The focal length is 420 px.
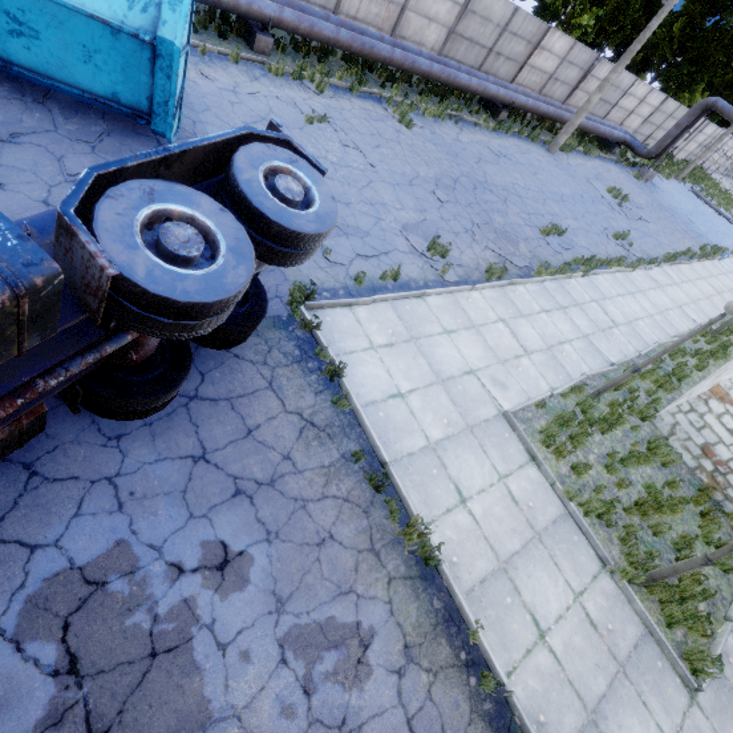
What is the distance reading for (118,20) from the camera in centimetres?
630

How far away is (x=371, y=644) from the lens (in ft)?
16.5

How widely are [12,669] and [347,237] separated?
26.8 ft

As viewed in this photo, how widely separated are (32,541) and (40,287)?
9.80 feet

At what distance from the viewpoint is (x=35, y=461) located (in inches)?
180

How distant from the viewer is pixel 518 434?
8.06 metres

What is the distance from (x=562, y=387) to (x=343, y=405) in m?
5.52

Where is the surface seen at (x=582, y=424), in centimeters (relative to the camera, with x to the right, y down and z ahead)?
(455, 120, 893)

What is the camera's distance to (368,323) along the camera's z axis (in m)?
8.04

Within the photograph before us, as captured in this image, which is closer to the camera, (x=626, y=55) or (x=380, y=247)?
(x=380, y=247)

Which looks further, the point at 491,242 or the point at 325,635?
the point at 491,242

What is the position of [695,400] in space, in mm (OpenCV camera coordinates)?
(7624, 774, 9778)

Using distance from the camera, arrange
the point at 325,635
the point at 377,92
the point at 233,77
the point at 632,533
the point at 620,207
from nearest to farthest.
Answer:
1. the point at 325,635
2. the point at 632,533
3. the point at 233,77
4. the point at 377,92
5. the point at 620,207

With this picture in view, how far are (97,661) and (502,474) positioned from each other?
5.93m

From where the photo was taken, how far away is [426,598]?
5614 mm

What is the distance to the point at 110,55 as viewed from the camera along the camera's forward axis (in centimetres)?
668

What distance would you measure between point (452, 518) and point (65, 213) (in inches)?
233

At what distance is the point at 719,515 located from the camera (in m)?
9.56

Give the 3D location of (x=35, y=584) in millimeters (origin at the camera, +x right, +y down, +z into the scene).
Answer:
(-3068, 2019, 4065)

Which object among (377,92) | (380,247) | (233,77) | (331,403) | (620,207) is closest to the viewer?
(331,403)

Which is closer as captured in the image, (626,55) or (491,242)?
(491,242)

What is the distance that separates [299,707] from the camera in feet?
14.5

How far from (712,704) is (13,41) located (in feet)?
48.7
